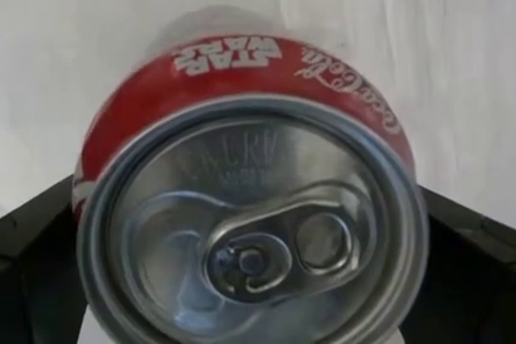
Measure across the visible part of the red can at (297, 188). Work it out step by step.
Physical span ~ 6.2 cm
Edge pixels: (73, 188), (419, 188)
Apparent span = 419 - 73 = 346 px
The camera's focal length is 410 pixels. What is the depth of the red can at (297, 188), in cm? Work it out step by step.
Distance from the camera = focal length * physical span / apparent span = 410 * 6.2 / 346 = 7.3 cm
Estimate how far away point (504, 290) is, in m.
0.063
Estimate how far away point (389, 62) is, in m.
0.205
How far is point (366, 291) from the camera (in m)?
0.077
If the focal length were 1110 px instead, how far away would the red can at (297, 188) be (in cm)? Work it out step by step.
Distance from the camera = focal length * physical span / apparent span = 1110 * 6.2 / 346 = 19.9 cm
